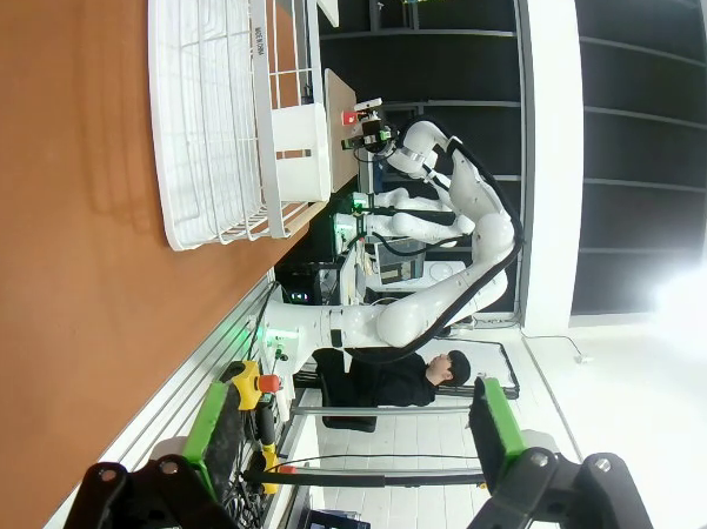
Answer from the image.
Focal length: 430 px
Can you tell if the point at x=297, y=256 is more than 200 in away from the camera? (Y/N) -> N.
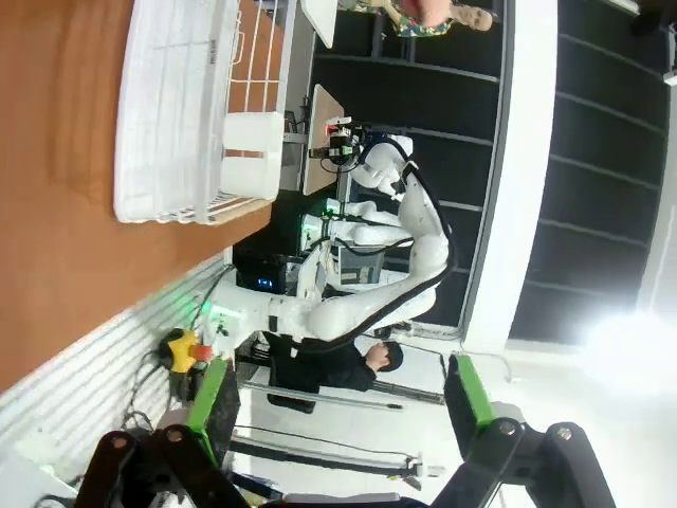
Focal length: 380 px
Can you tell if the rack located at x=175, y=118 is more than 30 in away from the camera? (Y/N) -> N.
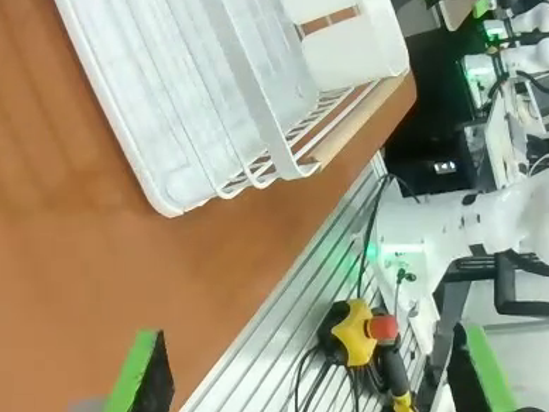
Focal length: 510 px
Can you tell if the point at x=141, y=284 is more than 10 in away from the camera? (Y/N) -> Y.
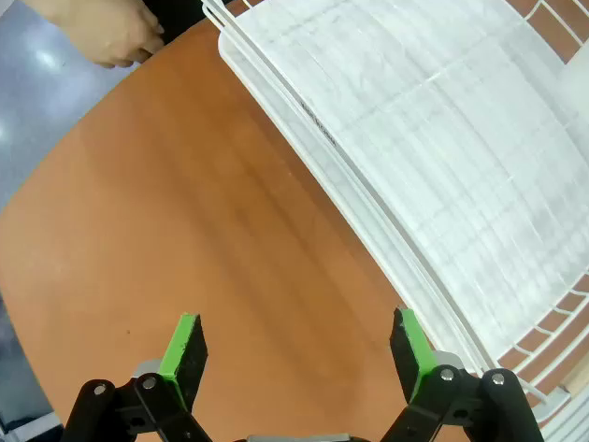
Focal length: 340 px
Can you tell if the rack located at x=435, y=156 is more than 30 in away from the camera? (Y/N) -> N.
